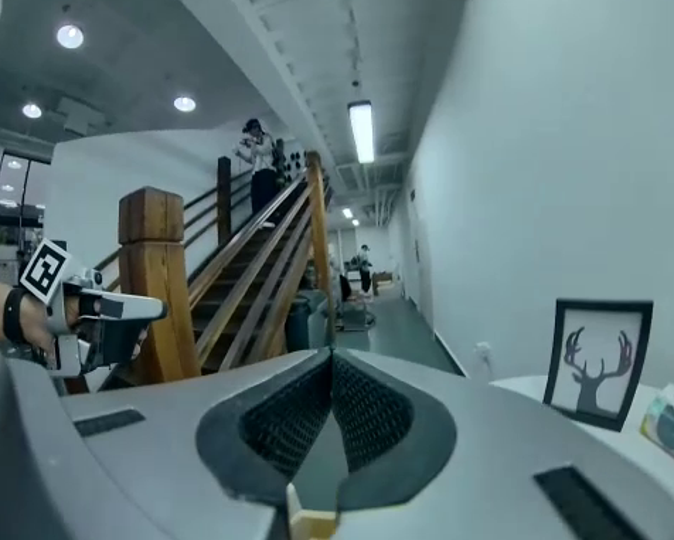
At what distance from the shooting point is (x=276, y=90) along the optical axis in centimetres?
129.8

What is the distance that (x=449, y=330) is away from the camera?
5.859ft

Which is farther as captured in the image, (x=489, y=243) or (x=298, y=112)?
(x=298, y=112)

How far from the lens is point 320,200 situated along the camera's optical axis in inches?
95.72

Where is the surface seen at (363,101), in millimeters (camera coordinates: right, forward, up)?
(224, 1450, 1394)

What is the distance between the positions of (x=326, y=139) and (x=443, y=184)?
68.69 inches

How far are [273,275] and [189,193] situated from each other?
6.102ft

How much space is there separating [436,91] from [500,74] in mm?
882

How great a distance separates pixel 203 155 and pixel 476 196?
3116mm

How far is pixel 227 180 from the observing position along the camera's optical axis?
2729mm

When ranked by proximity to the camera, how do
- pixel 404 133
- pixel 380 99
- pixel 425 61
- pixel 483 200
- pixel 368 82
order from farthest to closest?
pixel 404 133
pixel 380 99
pixel 368 82
pixel 425 61
pixel 483 200

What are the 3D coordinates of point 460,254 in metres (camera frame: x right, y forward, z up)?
(0.890, 1.409, 0.098)

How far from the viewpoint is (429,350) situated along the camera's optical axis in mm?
2069

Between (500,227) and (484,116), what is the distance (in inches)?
21.41

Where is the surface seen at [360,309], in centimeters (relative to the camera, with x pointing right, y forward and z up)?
(31.2, 284.9, -53.4)

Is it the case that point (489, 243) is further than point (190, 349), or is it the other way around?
point (489, 243)

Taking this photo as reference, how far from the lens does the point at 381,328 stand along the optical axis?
9.560ft

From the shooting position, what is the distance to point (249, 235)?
107.3 cm

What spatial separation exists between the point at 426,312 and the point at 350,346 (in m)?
1.138

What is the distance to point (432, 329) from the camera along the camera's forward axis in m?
2.439

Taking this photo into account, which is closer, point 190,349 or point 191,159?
point 190,349

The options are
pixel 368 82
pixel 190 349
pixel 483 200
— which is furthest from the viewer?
pixel 368 82

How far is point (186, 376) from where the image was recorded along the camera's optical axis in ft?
1.826
